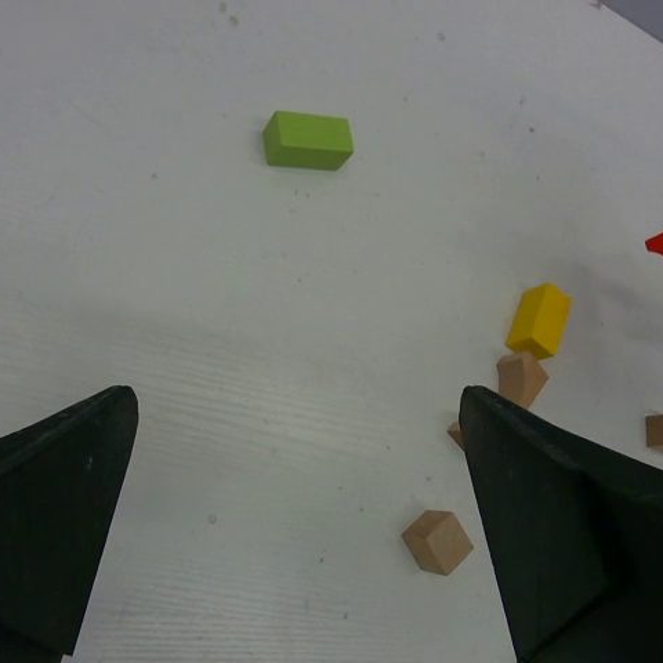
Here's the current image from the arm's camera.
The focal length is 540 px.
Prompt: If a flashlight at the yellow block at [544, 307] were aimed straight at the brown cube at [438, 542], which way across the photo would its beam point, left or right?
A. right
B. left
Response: B

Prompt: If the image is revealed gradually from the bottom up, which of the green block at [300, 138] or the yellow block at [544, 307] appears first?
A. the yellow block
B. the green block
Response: A

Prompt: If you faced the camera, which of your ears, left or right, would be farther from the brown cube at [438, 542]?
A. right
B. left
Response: A

